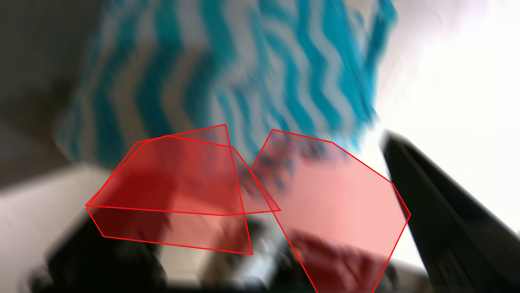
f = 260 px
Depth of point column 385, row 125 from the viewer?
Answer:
263 mm
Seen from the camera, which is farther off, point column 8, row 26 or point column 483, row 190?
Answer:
point column 483, row 190
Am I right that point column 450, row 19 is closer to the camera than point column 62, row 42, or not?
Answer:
nope
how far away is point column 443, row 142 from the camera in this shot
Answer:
276 mm
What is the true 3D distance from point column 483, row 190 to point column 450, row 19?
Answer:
187 mm
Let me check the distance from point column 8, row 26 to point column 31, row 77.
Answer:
28 mm
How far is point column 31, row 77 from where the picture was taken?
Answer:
132 mm
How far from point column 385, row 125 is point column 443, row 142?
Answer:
71 mm
